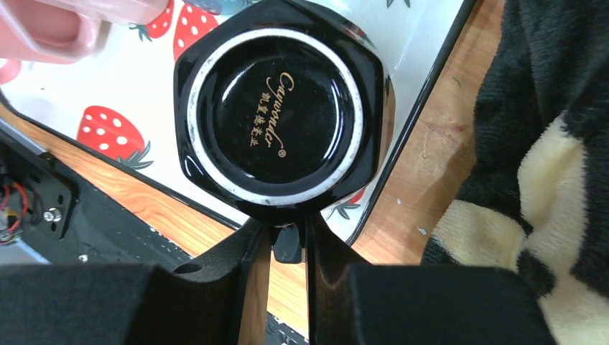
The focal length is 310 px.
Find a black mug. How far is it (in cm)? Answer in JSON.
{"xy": [284, 100], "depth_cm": 8.5}
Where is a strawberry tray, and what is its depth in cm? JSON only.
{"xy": [98, 100], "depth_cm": 26.0}
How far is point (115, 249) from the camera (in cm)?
29.9
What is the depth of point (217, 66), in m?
0.083
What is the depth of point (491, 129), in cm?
14.6
